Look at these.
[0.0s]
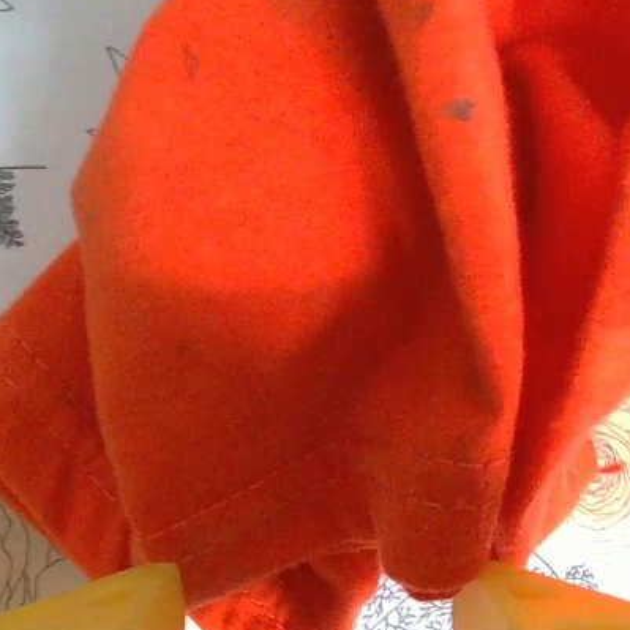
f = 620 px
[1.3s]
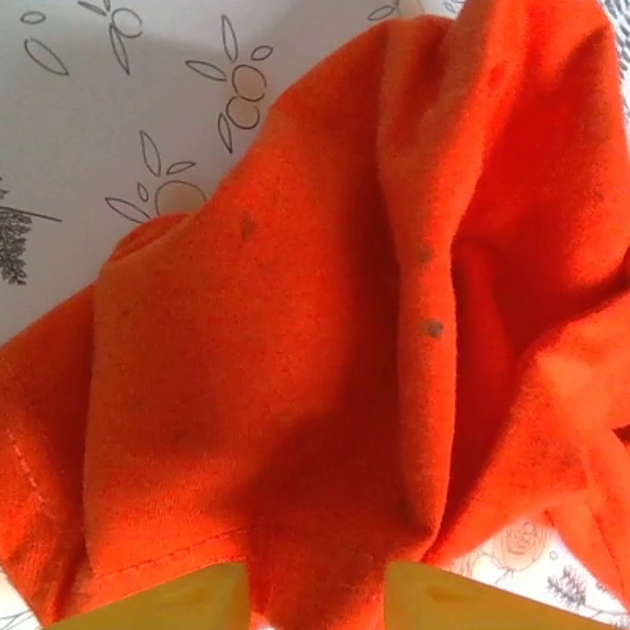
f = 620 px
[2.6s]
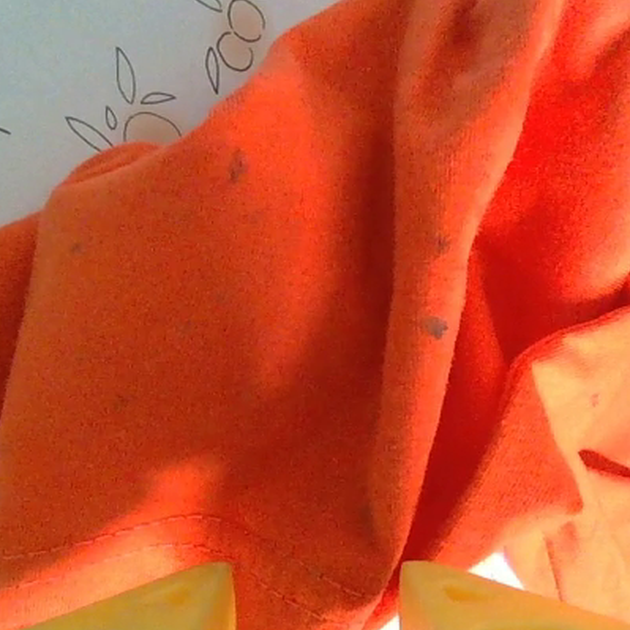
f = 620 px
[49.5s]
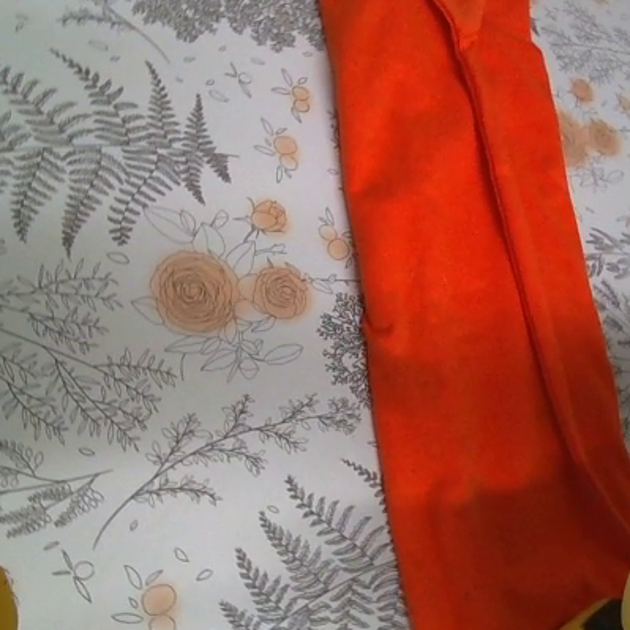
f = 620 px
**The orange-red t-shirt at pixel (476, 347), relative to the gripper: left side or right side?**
right

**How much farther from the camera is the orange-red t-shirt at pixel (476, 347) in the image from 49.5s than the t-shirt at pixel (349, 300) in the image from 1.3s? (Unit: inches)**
8.3 in

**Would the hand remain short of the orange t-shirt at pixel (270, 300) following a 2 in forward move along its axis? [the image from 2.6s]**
no

